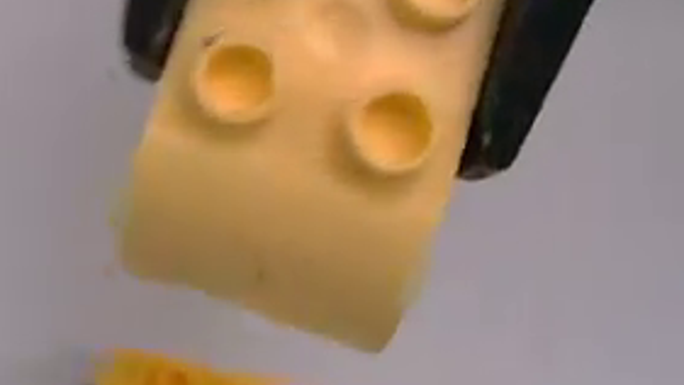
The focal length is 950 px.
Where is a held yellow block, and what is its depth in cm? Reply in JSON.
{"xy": [307, 96], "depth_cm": 9.4}
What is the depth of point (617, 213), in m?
0.34
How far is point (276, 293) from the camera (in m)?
0.10
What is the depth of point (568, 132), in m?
0.35
